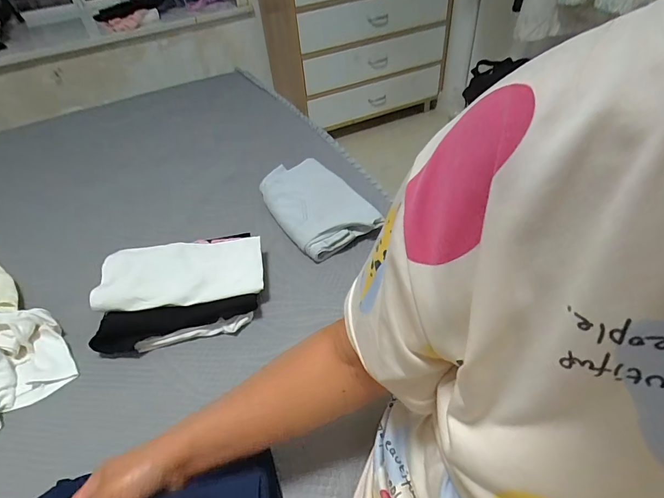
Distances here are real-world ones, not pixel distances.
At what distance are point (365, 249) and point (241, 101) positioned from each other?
698 mm

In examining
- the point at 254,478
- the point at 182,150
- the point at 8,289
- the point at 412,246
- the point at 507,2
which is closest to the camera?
the point at 412,246

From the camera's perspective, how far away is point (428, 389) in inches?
11.57

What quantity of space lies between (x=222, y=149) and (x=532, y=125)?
1.044 metres

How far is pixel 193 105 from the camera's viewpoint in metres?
1.195

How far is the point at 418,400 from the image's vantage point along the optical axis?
0.981 feet

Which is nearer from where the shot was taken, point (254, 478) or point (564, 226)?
point (564, 226)

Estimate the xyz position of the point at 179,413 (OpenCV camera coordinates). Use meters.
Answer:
(-0.228, 0.245, 0.557)

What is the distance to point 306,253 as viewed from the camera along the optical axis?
74.3cm

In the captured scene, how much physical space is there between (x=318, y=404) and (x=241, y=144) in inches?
35.10

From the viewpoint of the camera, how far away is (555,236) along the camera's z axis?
6.87 inches

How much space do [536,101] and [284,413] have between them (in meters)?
0.343

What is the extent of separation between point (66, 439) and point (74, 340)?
170 millimetres

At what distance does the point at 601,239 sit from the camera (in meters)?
0.165

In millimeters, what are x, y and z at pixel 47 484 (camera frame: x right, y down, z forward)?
(-374, 309, 486)

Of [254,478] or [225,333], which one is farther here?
[225,333]

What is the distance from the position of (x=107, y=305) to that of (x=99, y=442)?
204mm

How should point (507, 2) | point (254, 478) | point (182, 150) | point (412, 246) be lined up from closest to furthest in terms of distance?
1. point (412, 246)
2. point (254, 478)
3. point (182, 150)
4. point (507, 2)

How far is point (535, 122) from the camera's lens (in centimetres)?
17.2

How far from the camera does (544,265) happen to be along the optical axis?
18.1 centimetres

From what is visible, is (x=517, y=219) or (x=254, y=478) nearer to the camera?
(x=517, y=219)

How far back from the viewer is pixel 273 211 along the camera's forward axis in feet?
2.675

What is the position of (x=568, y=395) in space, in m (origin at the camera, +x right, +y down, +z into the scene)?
(0.123, 0.076, 0.199)
